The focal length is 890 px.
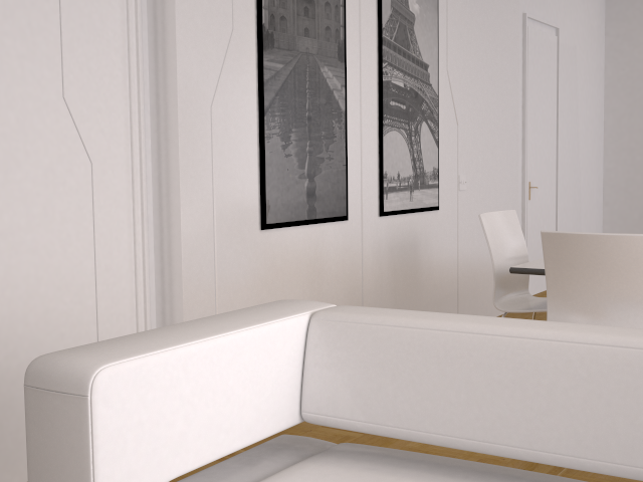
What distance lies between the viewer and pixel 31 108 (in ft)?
11.2

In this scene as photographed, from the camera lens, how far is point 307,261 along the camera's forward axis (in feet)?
15.3

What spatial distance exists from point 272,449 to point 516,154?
529 cm

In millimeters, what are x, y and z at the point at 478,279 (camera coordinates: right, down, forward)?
(1159, 285, 6517)

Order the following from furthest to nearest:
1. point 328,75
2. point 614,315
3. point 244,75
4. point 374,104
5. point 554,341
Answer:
point 374,104 > point 328,75 > point 244,75 > point 614,315 > point 554,341

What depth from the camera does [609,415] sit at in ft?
5.47

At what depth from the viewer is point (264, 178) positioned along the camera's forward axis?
432 centimetres

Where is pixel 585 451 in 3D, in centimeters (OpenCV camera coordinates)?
(51, 40, 169)

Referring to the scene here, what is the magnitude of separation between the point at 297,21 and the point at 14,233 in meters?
1.86

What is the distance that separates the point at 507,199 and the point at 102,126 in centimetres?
401

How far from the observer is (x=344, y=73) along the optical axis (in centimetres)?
486

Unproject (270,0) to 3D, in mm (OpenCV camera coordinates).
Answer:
(-243, -1157, 4293)

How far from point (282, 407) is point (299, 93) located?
2751mm

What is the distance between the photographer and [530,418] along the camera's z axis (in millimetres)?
1752

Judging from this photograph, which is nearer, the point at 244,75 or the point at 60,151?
the point at 60,151

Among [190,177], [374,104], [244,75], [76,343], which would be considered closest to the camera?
[76,343]

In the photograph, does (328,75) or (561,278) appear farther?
(328,75)

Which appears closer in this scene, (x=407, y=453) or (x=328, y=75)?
(x=407, y=453)

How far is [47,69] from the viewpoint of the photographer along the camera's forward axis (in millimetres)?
3455

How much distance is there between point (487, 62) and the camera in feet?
21.4

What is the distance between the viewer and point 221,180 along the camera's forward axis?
13.4 ft

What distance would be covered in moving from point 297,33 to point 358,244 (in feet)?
4.14

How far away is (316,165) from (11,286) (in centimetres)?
182
